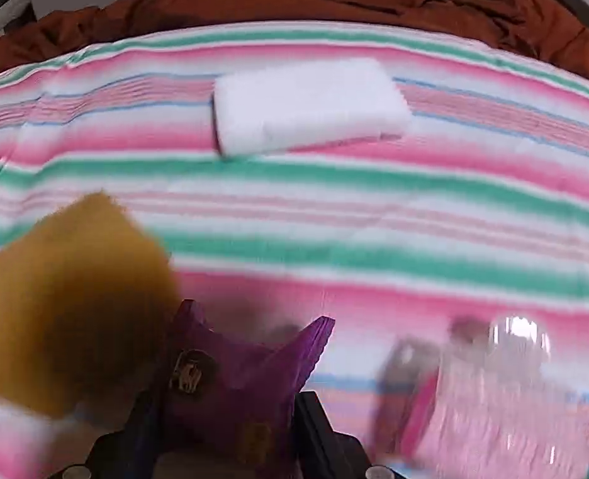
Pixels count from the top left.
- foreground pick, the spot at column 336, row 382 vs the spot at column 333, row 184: The spot at column 336, row 382
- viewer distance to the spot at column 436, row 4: 33.1 centimeters
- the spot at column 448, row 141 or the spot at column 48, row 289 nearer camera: The spot at column 48, row 289
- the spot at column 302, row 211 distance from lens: 17.2 centimeters
